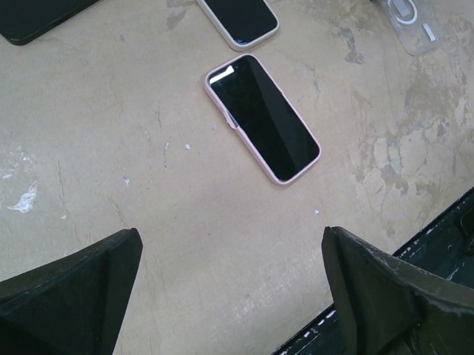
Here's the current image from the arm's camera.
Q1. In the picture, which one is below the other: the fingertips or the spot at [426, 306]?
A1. the spot at [426, 306]

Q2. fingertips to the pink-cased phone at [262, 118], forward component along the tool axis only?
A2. 21 centimetres

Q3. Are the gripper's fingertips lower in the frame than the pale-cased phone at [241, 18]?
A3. yes

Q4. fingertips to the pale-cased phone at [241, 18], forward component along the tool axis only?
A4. 32 centimetres

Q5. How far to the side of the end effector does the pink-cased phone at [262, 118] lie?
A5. right: 2 centimetres

